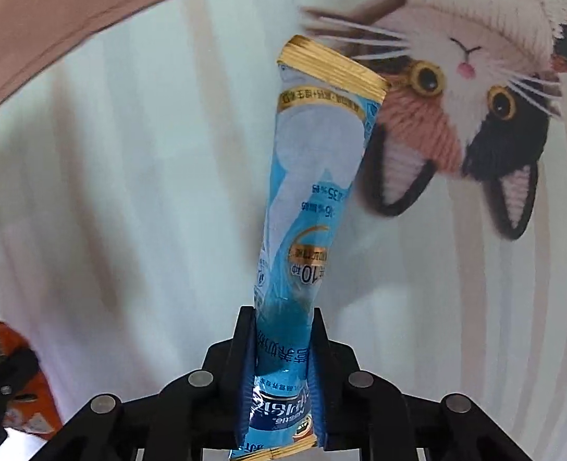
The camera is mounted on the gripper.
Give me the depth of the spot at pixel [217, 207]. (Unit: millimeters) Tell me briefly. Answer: 151 millimeters, roughly.
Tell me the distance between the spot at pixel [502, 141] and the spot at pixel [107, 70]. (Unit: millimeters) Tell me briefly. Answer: ~209 millimeters
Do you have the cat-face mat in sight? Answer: Yes
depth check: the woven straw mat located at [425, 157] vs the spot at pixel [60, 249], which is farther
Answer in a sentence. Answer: No woven straw mat in view, so I can't say.
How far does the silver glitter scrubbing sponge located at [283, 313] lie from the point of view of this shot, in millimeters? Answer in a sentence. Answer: This image doesn't seem to have a silver glitter scrubbing sponge in it.
